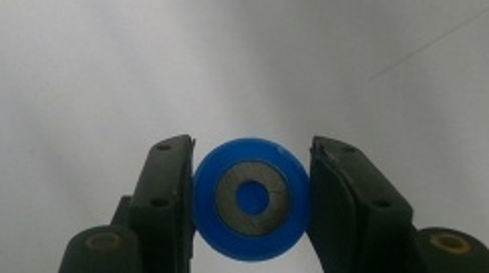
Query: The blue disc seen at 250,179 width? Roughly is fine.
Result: 2 cm
